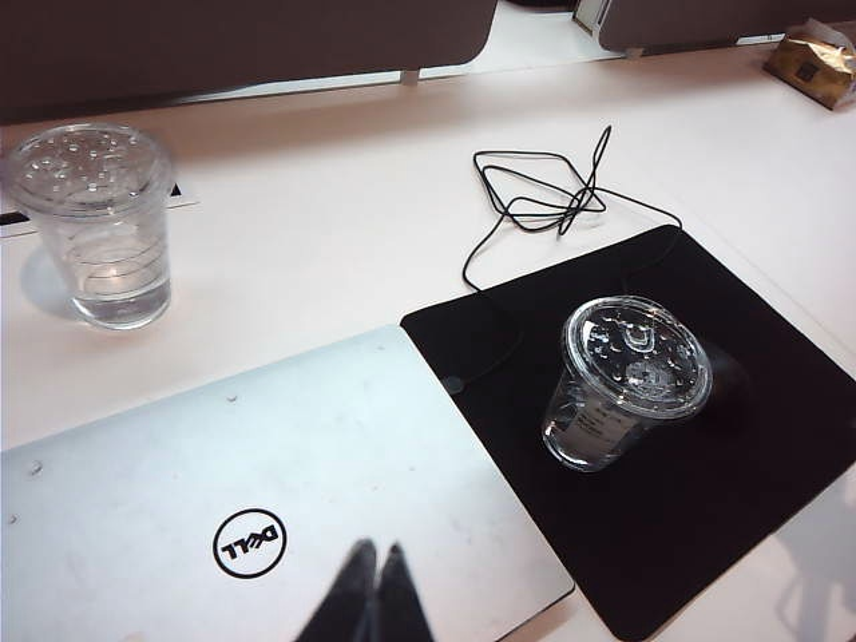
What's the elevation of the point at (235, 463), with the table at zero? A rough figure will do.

approximately 2 cm

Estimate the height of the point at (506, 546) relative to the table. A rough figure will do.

approximately 2 cm

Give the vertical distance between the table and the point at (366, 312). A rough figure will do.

approximately 0 cm

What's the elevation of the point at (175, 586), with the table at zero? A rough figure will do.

approximately 2 cm

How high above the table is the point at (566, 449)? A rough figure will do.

approximately 2 cm

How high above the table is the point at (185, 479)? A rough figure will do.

approximately 2 cm

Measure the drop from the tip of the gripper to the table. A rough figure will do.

approximately 29 cm

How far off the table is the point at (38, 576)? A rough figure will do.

approximately 2 cm

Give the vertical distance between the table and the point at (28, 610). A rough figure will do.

approximately 2 cm

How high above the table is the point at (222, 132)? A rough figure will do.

approximately 0 cm

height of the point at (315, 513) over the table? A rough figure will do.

approximately 2 cm

